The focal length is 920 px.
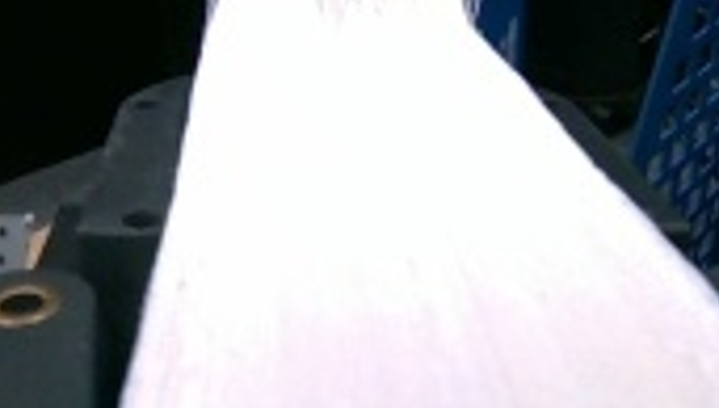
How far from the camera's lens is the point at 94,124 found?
1.615 meters

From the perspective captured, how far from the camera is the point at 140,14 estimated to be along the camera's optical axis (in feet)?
5.164

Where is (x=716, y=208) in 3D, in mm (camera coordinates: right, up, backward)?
(161, 0, -440)

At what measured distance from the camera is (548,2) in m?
1.722

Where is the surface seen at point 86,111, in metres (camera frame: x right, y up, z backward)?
(-0.489, 0.164, -1.589)

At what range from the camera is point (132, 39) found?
62.49 inches

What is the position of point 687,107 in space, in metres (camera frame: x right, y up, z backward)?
(0.125, 0.038, -0.365)

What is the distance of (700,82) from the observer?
1.185 feet

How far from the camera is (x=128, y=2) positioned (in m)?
1.541

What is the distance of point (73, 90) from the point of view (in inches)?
60.88

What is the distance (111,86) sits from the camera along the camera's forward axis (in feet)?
5.252

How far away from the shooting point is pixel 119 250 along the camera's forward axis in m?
0.077
